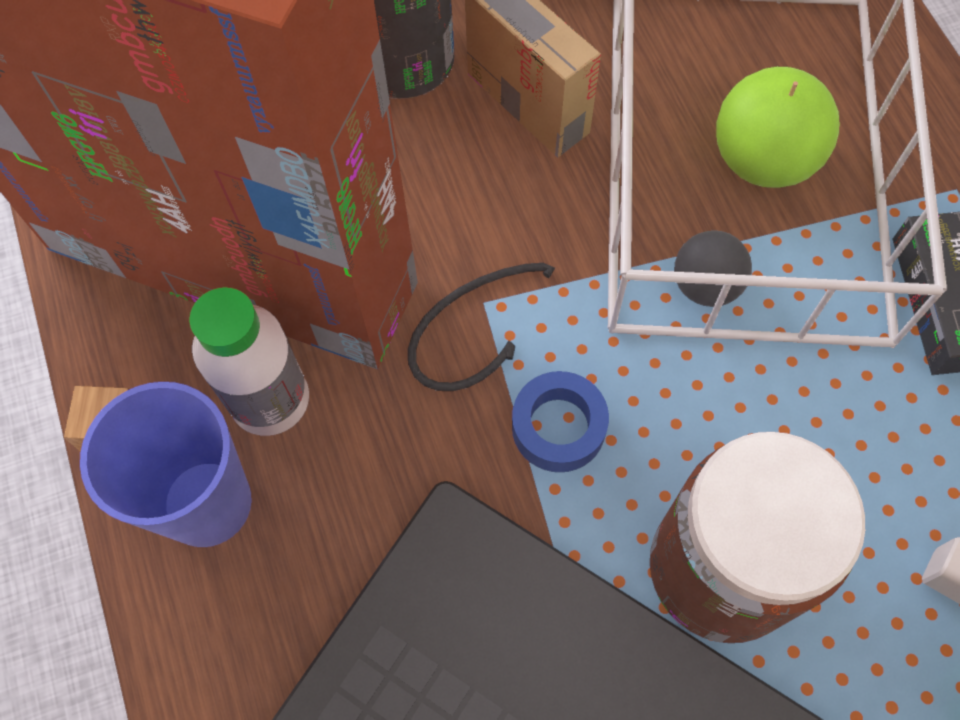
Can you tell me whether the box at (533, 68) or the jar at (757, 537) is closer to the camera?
That would be the jar.
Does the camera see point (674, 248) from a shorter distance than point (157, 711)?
no
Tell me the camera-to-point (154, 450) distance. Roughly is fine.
I'd estimate 0.54 m.
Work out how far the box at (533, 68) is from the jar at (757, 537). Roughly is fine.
~0.30 m
